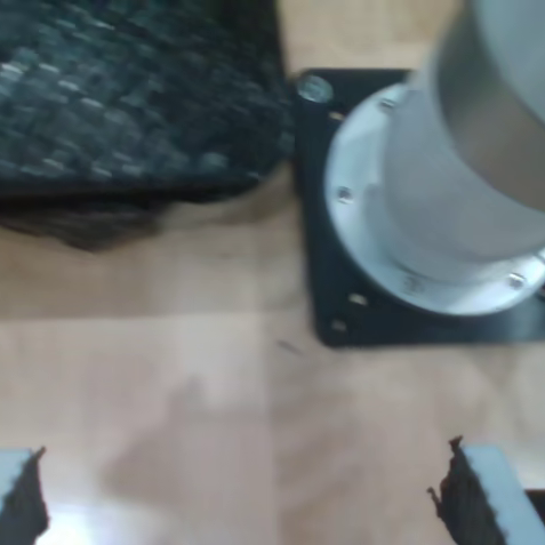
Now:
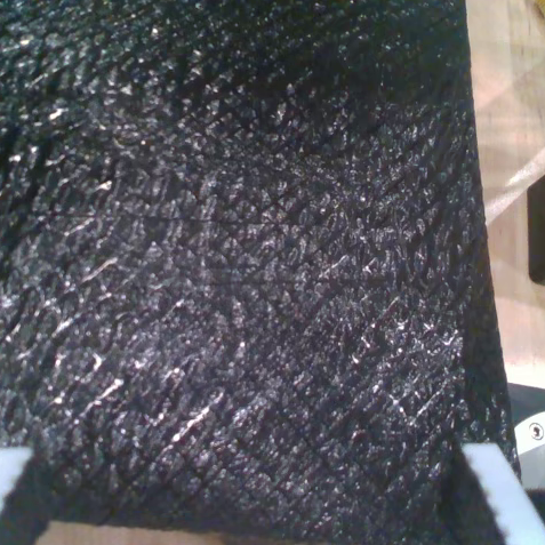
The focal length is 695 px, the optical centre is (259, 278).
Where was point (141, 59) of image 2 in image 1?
out of view
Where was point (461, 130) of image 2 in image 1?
out of view
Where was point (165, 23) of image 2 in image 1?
out of view
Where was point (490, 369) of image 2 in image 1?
[261, 15]
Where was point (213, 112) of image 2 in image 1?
out of view
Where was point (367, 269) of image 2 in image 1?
out of view
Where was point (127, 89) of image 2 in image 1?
out of view
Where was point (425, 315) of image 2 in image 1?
out of view
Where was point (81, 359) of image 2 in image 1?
out of view
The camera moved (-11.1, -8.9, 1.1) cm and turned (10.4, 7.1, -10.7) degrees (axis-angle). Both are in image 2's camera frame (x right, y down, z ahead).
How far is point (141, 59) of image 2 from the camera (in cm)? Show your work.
Same point in image 1: out of view, so can't triangulate
Depth ≈ 28.3 cm
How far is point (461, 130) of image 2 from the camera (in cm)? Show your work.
Same point in image 1: out of view, so can't triangulate
Depth ≈ 33.1 cm
